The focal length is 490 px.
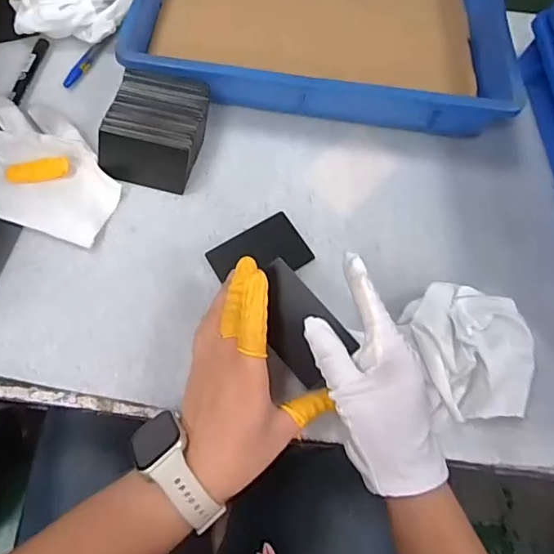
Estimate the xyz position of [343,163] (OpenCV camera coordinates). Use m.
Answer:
(0.062, -0.114, 0.484)

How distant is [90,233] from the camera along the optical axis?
419mm

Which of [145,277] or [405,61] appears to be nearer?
[145,277]

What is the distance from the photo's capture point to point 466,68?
1.638 ft

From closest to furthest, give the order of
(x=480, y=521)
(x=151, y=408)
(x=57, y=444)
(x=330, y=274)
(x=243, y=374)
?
(x=243, y=374)
(x=151, y=408)
(x=330, y=274)
(x=57, y=444)
(x=480, y=521)

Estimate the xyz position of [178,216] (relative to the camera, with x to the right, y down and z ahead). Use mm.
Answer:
(-92, -56, 441)

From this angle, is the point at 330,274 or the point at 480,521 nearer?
the point at 330,274

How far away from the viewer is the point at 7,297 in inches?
15.56

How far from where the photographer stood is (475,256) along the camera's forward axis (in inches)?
18.73

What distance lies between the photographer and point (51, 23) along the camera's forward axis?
43.5 cm

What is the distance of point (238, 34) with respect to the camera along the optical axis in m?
0.481

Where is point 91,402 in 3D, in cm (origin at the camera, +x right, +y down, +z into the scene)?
(-14.7, 9.4, 39.2)

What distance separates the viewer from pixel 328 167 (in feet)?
1.579

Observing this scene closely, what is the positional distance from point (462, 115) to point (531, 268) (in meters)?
0.146

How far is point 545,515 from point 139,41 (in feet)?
3.911

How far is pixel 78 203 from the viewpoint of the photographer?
420mm

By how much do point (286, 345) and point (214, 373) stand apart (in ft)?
0.197

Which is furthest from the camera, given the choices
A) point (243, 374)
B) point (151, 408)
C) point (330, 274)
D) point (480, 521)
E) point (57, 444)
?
point (480, 521)

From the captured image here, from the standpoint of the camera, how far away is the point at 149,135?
409 millimetres

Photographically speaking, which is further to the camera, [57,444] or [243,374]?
[57,444]

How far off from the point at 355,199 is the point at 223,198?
0.406 feet

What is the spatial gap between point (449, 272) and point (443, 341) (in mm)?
82

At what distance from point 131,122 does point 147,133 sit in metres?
0.019
